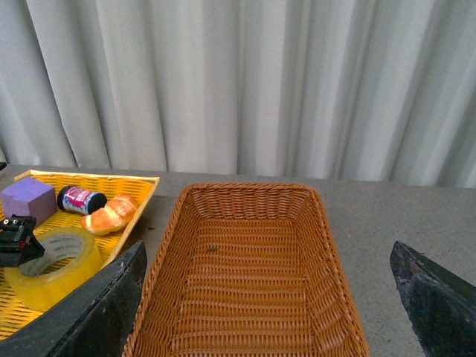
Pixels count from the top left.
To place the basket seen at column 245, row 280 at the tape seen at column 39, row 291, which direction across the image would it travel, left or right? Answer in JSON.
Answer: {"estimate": "left"}
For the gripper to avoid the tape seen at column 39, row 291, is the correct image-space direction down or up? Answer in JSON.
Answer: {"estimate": "up"}
